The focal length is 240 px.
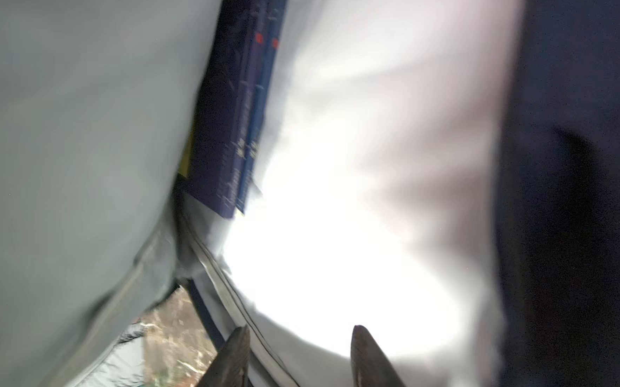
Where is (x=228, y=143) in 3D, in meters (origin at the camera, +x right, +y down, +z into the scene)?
(-0.068, -0.038, 0.193)

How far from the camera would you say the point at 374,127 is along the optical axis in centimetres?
12.2

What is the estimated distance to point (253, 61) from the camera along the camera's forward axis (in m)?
0.173

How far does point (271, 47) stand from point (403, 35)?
99 millimetres

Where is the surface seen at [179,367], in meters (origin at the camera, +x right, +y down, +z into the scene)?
(-0.240, 0.298, 0.408)

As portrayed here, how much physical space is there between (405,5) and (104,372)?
2.827 feet

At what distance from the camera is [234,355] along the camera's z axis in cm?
7.2

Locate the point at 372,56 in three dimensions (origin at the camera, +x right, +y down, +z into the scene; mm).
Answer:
(30, -63, 121)

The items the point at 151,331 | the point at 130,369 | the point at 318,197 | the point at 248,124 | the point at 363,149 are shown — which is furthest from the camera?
the point at 130,369

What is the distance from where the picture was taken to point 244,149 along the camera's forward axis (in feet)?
0.618

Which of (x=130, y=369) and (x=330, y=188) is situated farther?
(x=130, y=369)

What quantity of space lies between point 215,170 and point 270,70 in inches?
3.62

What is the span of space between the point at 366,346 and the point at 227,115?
18.1 centimetres

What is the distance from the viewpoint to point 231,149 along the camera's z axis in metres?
0.190

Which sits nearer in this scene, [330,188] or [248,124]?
[330,188]

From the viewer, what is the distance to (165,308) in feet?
1.511

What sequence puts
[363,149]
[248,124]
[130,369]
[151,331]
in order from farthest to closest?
[130,369] > [151,331] > [248,124] > [363,149]

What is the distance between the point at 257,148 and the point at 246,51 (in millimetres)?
66

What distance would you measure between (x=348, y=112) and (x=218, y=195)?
0.442 feet

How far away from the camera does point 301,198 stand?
0.163 meters

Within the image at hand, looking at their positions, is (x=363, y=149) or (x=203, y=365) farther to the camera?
(x=203, y=365)

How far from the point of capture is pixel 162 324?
0.471m

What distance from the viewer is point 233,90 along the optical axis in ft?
0.618
